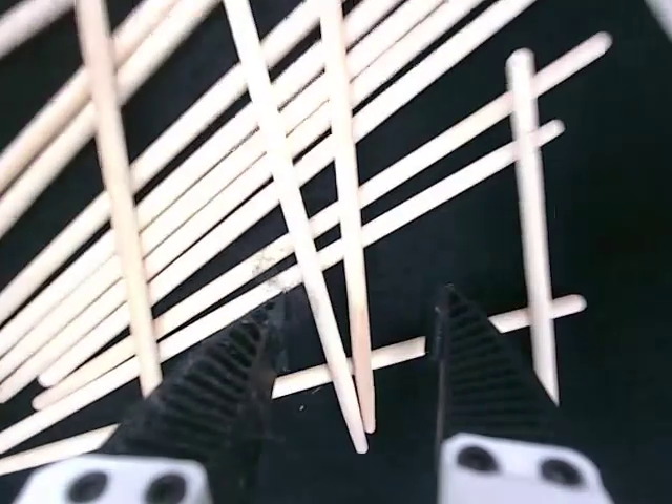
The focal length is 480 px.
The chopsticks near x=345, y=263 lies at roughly 14 cm from the camera.
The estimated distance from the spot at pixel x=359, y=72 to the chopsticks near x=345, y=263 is 5 cm.
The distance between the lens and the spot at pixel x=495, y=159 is 14 cm.
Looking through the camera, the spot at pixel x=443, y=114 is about 14 cm away.
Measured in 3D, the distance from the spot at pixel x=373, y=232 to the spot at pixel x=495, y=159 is 4 cm.
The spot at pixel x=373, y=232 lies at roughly 14 cm from the camera.
